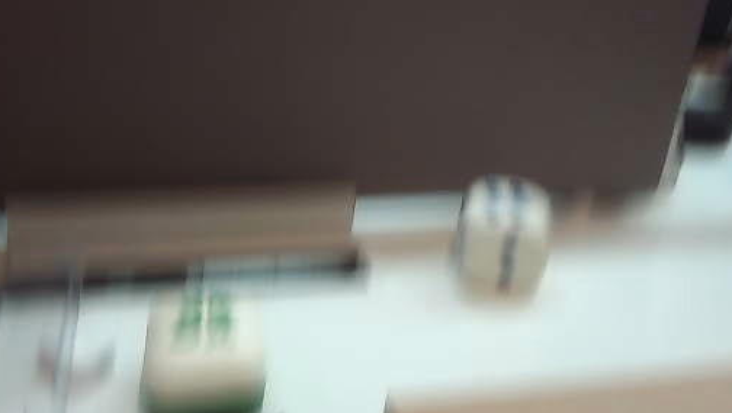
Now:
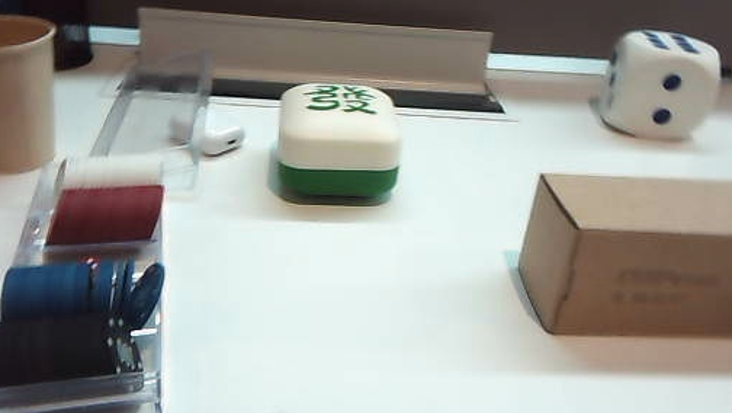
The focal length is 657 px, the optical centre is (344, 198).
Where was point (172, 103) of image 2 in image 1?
[39, 322]
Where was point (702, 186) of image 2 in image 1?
[525, 395]
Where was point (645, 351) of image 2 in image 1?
out of view
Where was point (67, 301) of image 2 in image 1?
out of view
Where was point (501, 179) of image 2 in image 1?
[366, 368]
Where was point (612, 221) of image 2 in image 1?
out of view
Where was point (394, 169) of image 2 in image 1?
[259, 390]
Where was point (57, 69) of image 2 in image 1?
out of view
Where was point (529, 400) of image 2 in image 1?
out of view
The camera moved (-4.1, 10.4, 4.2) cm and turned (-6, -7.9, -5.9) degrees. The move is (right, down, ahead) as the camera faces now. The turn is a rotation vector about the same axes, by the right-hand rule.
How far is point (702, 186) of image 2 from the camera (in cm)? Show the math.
Match in image 1: (525, 395)
Lens distortion: small
Corrected for the turn = (525, 395) rotated by (6, 7.9, 5.9) degrees = (602, 352)
Parallax in y = 352 − 186 = 166 px
Pixels from centre = 352 − 198 = 154 px
Depth = (focal length × move down − pixels from centre × move ahead) / parallax = (657 × 10.4 − 154 × 4.2) / 166 = (6832.8 − 646.8) / 166 = 6186 / 166 = 37.3 cm
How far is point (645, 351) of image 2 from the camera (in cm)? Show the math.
Match in image 1: out of view, so can't triangulate
Depth by eye ≈ 35.2 cm
